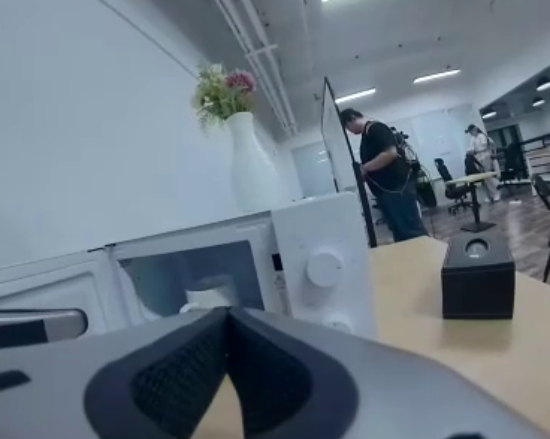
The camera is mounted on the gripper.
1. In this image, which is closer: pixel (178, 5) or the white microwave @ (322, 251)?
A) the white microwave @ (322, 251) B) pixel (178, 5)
A) the white microwave @ (322, 251)
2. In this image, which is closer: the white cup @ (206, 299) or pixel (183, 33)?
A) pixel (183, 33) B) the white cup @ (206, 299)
B) the white cup @ (206, 299)
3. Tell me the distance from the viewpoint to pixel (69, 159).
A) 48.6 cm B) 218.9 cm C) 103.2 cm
A) 48.6 cm
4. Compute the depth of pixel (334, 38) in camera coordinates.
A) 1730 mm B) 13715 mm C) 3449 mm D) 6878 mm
C) 3449 mm
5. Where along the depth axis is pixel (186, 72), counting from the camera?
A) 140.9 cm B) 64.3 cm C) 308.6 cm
A) 140.9 cm
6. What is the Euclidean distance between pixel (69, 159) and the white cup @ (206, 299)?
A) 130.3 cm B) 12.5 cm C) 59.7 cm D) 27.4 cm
C) 59.7 cm
